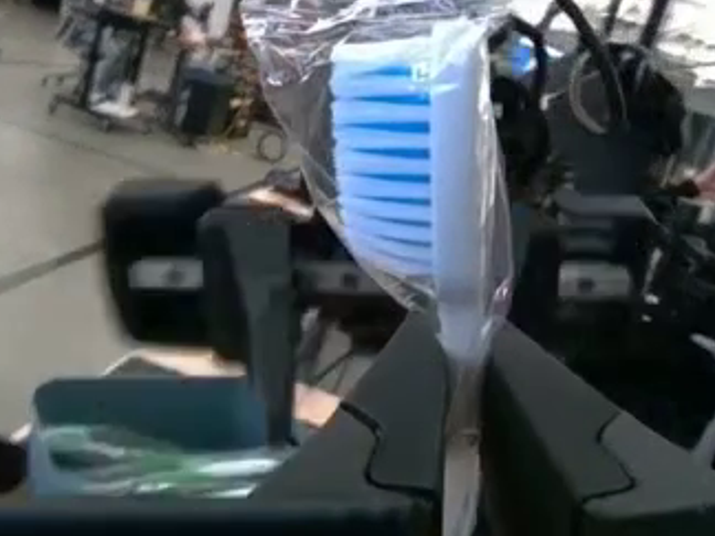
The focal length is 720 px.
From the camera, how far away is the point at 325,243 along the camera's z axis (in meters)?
0.257

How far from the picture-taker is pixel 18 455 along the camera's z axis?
1.805 ft

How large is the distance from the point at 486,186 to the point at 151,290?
19.1 centimetres

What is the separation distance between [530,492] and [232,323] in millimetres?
186

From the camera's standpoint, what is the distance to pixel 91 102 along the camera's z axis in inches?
212.55

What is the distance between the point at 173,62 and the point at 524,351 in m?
5.623

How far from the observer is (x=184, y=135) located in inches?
216.92

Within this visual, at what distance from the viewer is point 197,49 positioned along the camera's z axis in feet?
17.410

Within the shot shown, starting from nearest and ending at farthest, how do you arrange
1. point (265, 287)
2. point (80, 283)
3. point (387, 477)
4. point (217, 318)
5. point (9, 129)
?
point (387, 477), point (265, 287), point (217, 318), point (80, 283), point (9, 129)

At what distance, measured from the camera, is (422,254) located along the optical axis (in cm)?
9.6

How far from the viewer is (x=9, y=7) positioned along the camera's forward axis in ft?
17.393

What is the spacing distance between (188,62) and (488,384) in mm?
5600

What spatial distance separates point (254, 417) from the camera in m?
0.649

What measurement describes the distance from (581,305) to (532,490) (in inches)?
7.65

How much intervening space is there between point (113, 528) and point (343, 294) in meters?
0.225

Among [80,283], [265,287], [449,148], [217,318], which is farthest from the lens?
[80,283]

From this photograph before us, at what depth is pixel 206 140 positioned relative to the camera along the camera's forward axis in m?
5.587

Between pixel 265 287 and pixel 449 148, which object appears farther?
pixel 265 287

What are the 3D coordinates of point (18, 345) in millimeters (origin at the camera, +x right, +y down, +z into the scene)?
(-1132, 257, 2454)

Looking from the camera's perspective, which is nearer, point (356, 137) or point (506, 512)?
point (506, 512)

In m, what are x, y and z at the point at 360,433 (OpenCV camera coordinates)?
(0.000, 0.016, 0.070)

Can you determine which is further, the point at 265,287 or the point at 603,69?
the point at 603,69

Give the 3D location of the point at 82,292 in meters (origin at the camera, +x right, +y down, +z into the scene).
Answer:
(-1.118, 0.096, 2.975)
